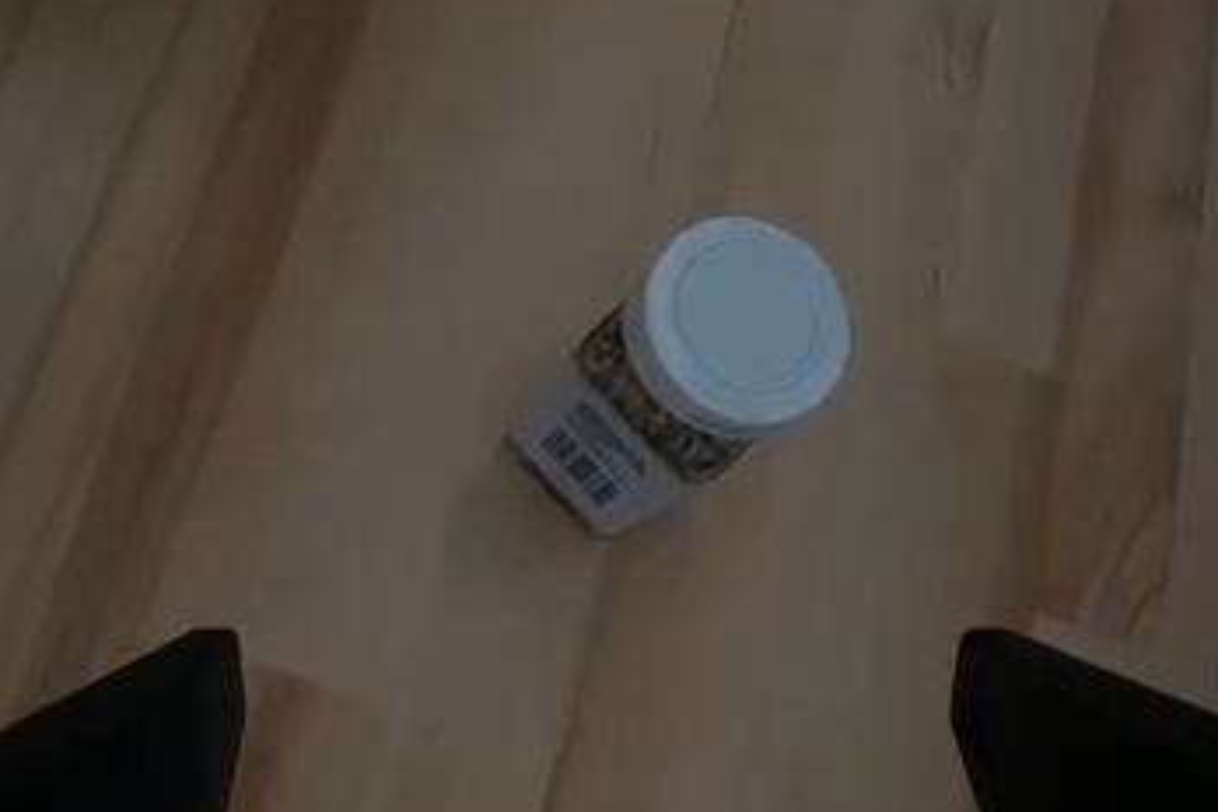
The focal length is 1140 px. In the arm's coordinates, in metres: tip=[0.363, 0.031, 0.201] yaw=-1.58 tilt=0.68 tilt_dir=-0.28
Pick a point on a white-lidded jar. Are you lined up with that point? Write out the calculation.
White-lidded jar: at (694, 365)
Spot straight below the gripper: (387, 783)
Error right in the image: about 0.046 m
Error up in the image: about 0.074 m
Image right, in the arm's axes = (cos(yaw), sin(yaw)) = (cos(-1.58), sin(-1.58)) = (-0.009, -1.000)
Image up, in the arm's axes = (-sin(yaw), cos(yaw)) = (1.000, -0.009)
Move = error right * image right + error up * image up = 0.046 * (-0.009, -1.000) + 0.074 * (1.000, -0.009) = (0.074, -0.047) m
Target = tip + move = (0.363, 0.031) + (0.074, -0.047) = (0.437, -0.016) m
Length of the move = sqrt(0.074^2 + (-0.047)^2) = 0.088 m
Lined up (within 0.02 m)? 0.088 >= 0.02, so no
